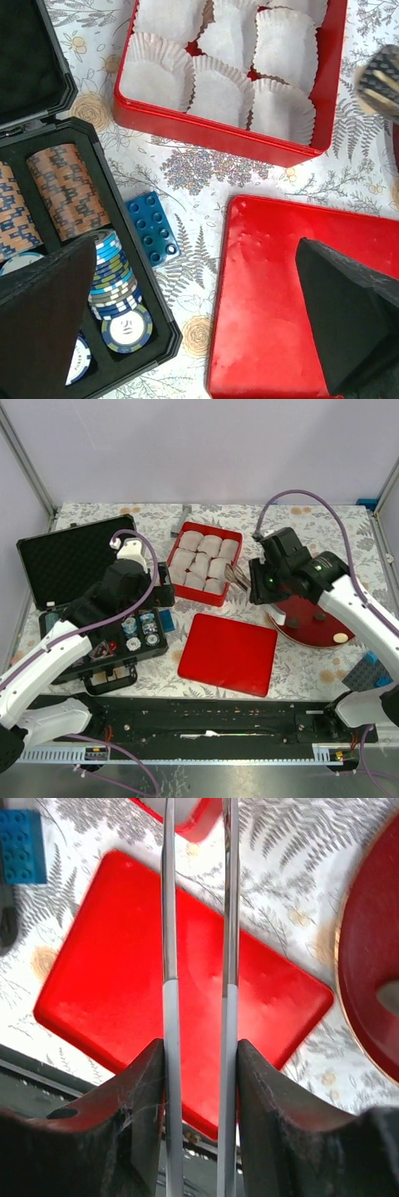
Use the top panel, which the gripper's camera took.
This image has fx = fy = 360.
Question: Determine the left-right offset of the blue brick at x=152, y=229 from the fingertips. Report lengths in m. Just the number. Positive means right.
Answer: -0.043

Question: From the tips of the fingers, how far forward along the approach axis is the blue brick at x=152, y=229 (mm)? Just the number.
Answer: 108

